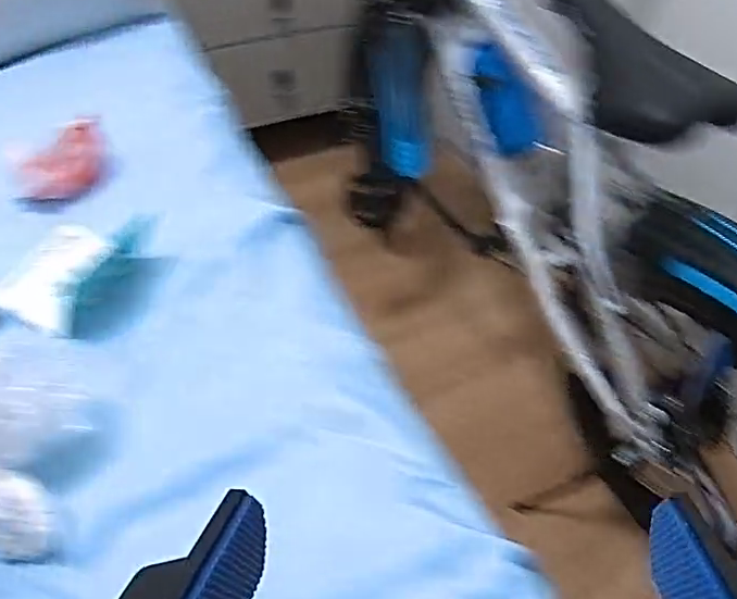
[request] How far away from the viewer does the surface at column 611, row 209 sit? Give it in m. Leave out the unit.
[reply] 0.636
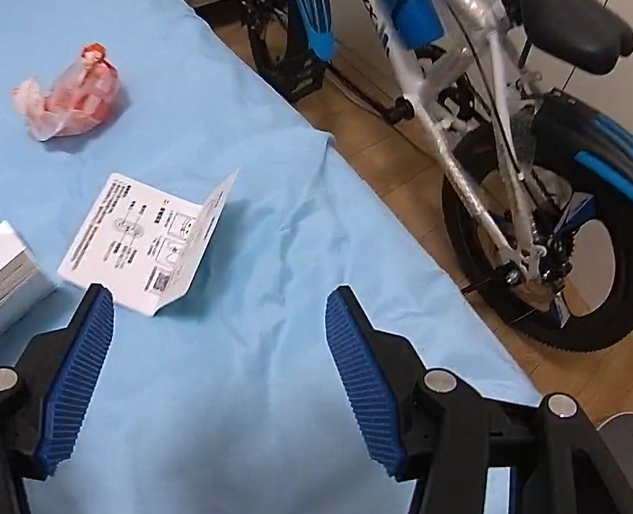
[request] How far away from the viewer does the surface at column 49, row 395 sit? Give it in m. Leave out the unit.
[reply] 0.070
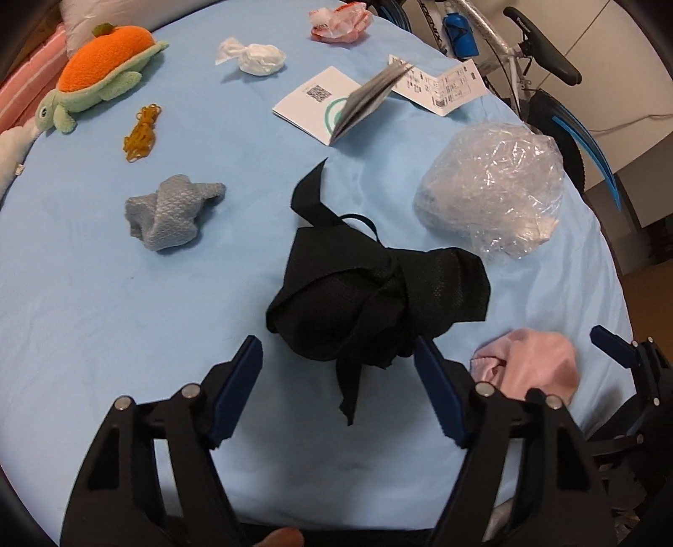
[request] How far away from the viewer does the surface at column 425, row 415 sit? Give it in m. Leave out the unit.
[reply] 0.157
